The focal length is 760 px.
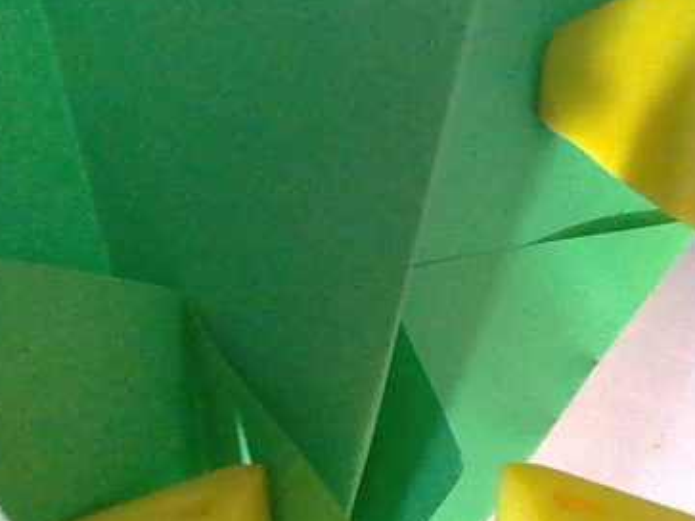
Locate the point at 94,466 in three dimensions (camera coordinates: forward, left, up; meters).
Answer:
(0.090, 0.030, -0.024)

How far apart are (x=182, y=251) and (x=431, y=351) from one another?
0.152ft

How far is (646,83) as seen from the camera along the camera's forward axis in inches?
3.75

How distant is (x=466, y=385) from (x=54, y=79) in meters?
0.080

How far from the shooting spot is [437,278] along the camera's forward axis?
0.122 metres

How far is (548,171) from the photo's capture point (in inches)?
4.93

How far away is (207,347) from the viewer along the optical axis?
10.0 centimetres

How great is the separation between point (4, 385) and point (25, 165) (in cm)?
3.0

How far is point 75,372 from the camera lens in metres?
0.087

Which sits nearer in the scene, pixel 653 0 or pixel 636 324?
pixel 653 0

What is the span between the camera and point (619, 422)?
162mm

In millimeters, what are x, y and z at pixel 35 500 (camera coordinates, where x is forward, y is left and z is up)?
(85, 34, -26)

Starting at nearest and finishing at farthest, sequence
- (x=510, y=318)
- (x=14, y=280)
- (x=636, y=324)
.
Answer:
1. (x=14, y=280)
2. (x=510, y=318)
3. (x=636, y=324)

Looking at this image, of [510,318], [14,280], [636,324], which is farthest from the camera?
[636,324]

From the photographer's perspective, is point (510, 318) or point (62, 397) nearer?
point (62, 397)

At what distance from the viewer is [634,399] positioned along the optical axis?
16.3 cm

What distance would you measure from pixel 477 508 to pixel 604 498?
0.207ft

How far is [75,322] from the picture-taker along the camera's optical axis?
86 mm

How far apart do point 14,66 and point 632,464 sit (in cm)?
14.5

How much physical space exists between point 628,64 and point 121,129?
0.067 meters

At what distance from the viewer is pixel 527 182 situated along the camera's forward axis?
124 mm

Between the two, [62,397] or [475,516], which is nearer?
[62,397]

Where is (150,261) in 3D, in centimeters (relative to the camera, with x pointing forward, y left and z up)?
(10.1, 2.6, 0.0)
